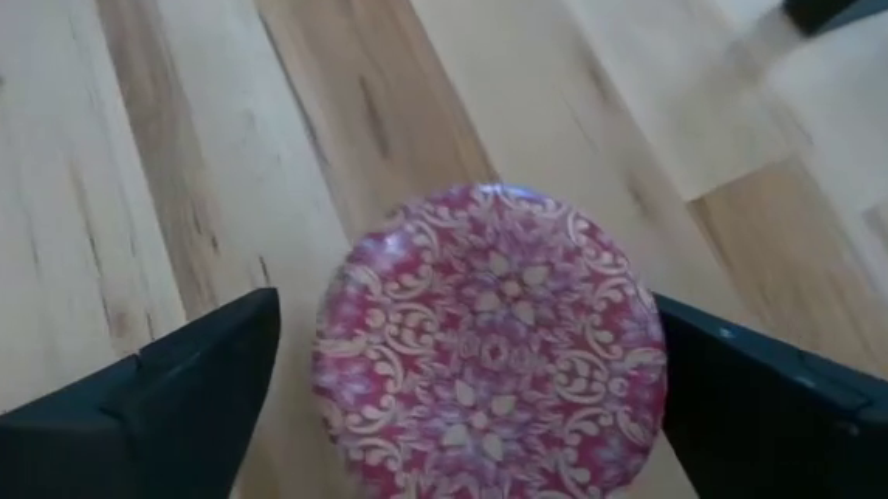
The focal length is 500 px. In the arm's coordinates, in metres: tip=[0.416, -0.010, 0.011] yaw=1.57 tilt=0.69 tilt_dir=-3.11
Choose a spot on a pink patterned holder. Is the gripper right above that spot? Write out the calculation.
Pink patterned holder: pixel (493, 335)
Spot straight below the gripper: (460, 307)
Gap right in the image ≈ 0.004 m
Gap up in the image ≈ -0.009 m
Image right, in the arm's axes = (cos(yaw), sin(yaw)) = (cos(1.57), sin(1.57)) = (0.001, 1.000)
Image up, in the arm's axes = (-sin(yaw), cos(yaw)) = (-1.000, 0.001)
Move = gap right · image right + gap up · image up = 0.004 · (0.001, 1.000) + (-0.009) · (-1.000, 0.001) = (0.009, 0.004) m
New position = tip + move = (0.416, -0.010) + (0.009, 0.004) = (0.425, -0.006) m
Length of the move = √(0.009² + 0.004²) = 0.010 m
Lined up (within 0.02 m)? 0.010 < 0.02, so yes
